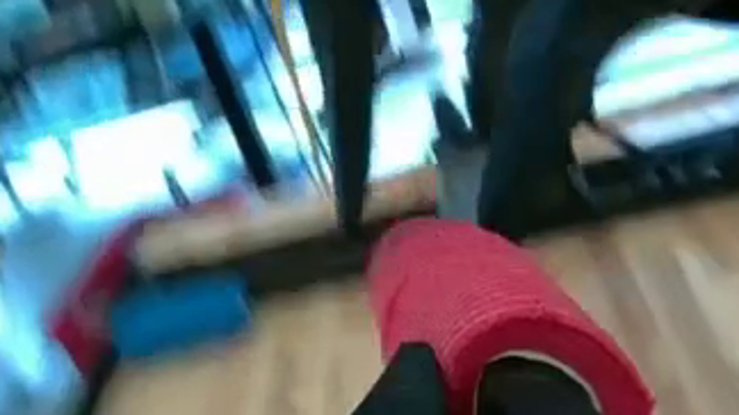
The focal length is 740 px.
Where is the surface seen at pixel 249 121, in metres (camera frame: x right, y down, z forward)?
(-0.412, -0.291, 2.560)

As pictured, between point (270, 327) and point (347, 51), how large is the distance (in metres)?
0.441

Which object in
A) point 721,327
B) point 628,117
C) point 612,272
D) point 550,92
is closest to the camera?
point 550,92

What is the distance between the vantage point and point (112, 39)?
2.066 meters

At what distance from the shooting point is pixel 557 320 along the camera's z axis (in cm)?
9.2

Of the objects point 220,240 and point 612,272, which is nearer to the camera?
point 612,272

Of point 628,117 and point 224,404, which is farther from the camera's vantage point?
point 628,117

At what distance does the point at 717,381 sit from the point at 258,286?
37.4cm

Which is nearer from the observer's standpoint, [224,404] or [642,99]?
[224,404]

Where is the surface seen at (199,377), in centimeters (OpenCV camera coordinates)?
(-13.2, 13.2, 56.6)

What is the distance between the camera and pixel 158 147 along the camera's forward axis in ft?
11.252

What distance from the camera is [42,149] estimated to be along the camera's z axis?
11.154 ft

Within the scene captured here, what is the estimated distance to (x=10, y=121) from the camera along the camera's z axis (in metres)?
3.348

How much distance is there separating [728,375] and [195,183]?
9.269 ft

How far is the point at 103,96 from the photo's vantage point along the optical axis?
334.5cm

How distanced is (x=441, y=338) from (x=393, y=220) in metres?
0.577

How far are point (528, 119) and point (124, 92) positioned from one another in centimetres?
335.7

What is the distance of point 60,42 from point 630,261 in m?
1.971

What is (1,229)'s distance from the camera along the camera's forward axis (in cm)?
332.4

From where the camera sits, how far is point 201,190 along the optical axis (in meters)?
3.028

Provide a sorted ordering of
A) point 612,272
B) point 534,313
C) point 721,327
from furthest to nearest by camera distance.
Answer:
1. point 612,272
2. point 721,327
3. point 534,313

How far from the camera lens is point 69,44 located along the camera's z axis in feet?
6.855

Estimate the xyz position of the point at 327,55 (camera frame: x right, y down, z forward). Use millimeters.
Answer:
(-10, -37, 184)
